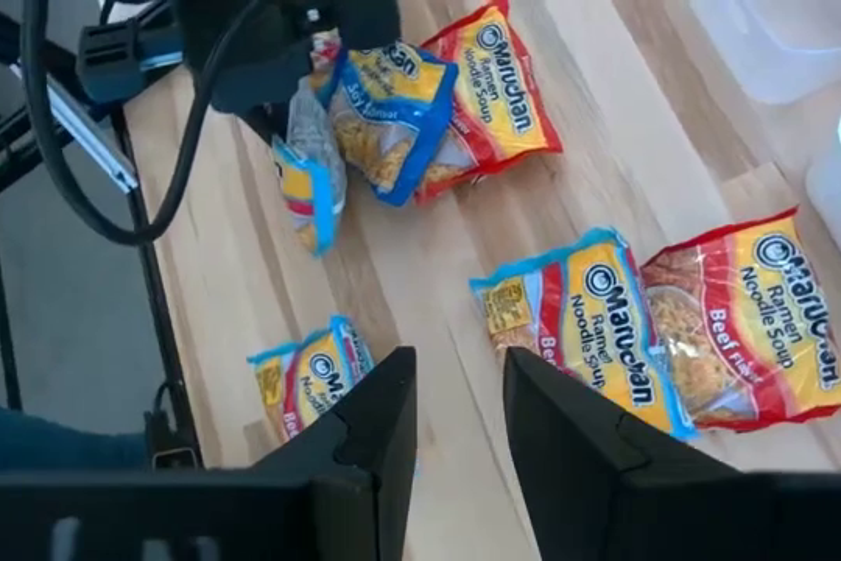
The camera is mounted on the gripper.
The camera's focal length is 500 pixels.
### If you swept your eyes up from the bottom edge of the picture, which of the beef packet near <735, 293> or the red maruchan packet near <503, 131> would you come to first?
A) the beef packet
B) the red maruchan packet
A

### Measuring in pixels up from the bottom edge of the photo, is the beef packet near <735, 293> at a lesser height than the red maruchan packet near <503, 131>?
A) yes
B) no
A

### If the red maruchan packet near <503, 131> were spun around to face directly toward the beef packet near <735, 293>, which side of the picture would it be facing, left or right?
A) right
B) left
A

### If a reach ended at the beef packet near <735, 293> instead of the red maruchan packet near <503, 131>, which way must the arm go to fix it, right or left?
A) left
B) right
A

